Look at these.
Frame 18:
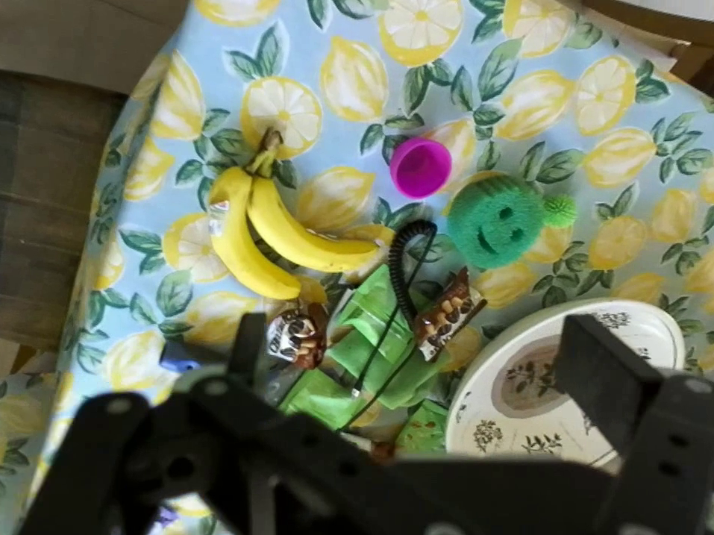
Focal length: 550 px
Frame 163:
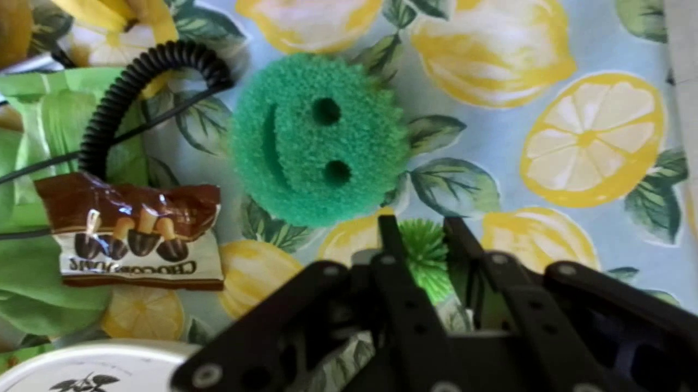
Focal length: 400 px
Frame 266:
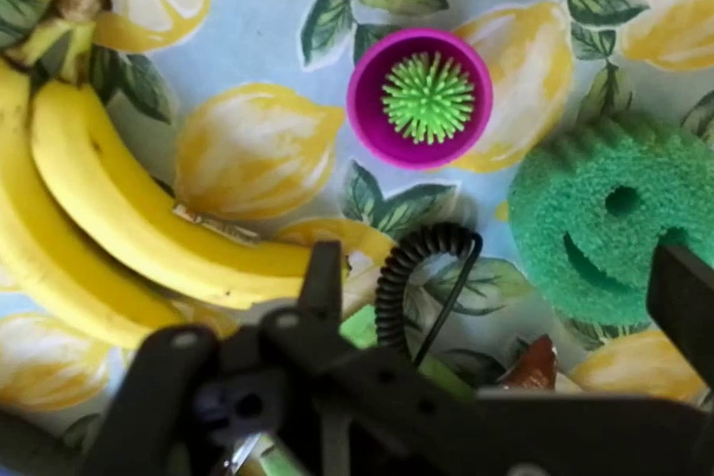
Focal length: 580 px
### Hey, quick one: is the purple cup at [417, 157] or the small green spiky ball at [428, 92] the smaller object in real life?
small green spiky ball

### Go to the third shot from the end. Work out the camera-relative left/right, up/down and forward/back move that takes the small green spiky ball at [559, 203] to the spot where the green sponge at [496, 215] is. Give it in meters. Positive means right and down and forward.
-0.083, 0.016, -0.041

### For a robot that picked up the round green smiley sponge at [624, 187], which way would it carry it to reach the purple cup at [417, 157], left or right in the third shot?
left

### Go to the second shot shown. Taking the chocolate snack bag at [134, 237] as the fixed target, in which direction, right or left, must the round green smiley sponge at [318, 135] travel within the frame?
left

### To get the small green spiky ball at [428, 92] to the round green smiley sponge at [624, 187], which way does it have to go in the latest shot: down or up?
down

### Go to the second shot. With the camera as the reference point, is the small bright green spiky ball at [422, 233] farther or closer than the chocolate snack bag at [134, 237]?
closer

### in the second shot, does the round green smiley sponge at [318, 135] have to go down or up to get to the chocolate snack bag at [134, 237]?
down

